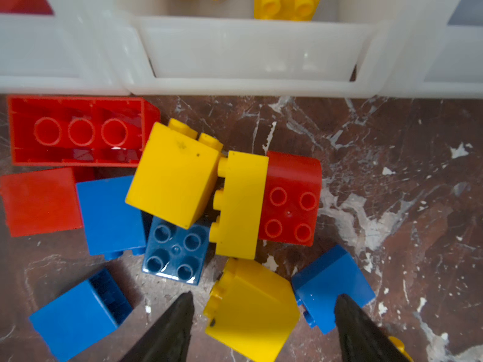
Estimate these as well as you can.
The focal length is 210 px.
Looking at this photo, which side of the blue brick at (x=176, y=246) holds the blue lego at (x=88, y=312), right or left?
left
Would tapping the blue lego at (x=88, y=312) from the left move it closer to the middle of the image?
yes
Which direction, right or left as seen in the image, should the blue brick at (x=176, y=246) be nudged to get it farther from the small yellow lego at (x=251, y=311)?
left
